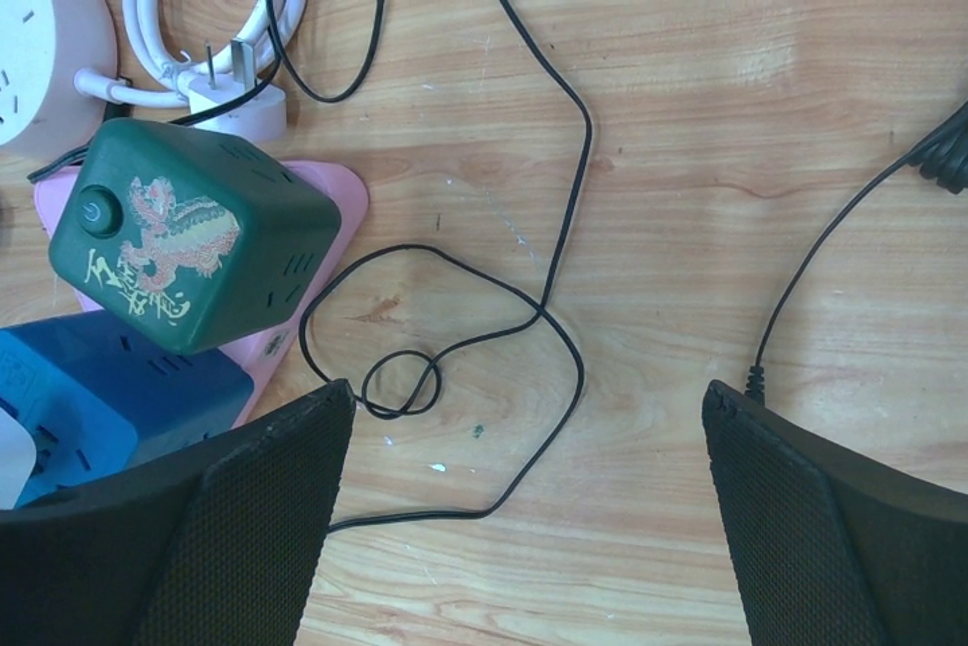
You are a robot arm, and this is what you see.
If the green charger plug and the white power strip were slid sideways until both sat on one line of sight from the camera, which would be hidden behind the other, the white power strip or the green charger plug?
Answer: the white power strip
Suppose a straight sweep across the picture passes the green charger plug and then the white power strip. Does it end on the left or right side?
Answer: left
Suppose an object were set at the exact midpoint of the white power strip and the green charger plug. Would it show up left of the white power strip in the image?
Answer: no
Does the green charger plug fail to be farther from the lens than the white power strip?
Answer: yes
